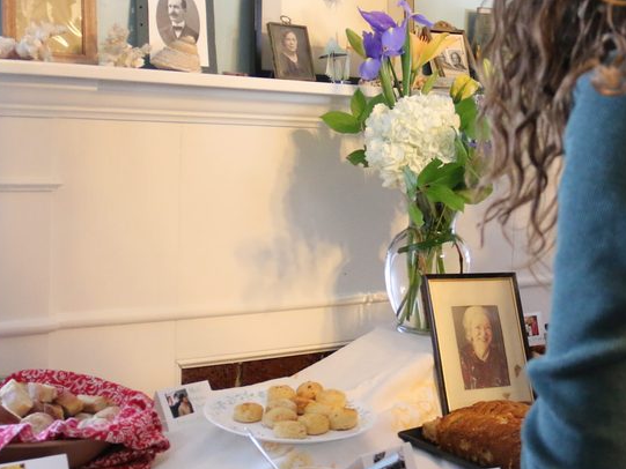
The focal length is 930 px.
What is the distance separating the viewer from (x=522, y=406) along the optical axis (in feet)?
4.67

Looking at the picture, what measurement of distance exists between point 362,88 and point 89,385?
2.50 ft

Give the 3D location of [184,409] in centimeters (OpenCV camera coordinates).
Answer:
(-21, 28, 158)

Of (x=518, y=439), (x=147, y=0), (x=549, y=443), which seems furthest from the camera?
(x=147, y=0)

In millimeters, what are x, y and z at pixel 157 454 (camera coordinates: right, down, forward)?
(-225, 322, 1431)

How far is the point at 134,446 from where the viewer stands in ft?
4.43

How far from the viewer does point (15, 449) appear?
49.1 inches

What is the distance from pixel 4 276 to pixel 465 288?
751mm

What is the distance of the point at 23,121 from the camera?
1.57 meters

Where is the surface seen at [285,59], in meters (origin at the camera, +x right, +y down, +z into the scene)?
(-0.06, -0.36, 1.91)

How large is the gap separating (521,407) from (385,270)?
505 mm

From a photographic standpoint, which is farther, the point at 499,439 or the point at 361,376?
the point at 361,376

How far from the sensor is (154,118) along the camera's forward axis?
1.69 metres

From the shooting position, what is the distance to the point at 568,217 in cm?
63

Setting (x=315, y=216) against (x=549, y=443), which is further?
(x=315, y=216)

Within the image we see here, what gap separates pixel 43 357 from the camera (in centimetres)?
163

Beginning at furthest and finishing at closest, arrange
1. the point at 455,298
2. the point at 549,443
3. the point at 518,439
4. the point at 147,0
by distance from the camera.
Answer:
the point at 147,0 > the point at 455,298 > the point at 518,439 > the point at 549,443

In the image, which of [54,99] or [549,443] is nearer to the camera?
[549,443]

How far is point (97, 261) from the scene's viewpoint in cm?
168

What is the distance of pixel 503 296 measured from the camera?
61.6 inches

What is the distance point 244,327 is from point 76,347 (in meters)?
0.32

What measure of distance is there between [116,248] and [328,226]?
1.44 ft

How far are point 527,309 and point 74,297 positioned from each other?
3.48 feet
